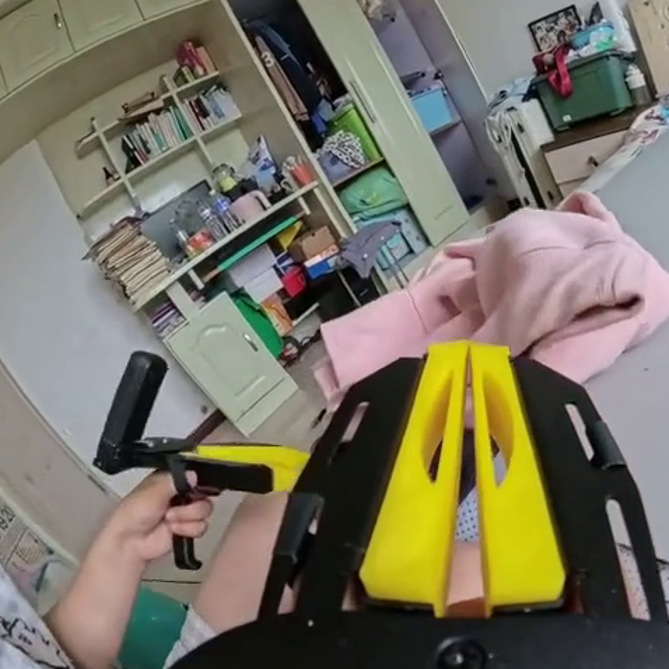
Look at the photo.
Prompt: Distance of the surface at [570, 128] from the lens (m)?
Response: 2.63

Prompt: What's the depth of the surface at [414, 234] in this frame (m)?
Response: 3.91

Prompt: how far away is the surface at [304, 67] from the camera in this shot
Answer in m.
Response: 3.45

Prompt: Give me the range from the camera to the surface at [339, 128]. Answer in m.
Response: 3.62

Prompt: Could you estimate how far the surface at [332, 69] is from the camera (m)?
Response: 3.49

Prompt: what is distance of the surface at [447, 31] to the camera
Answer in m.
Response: 3.36

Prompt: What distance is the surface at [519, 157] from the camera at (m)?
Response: 2.94

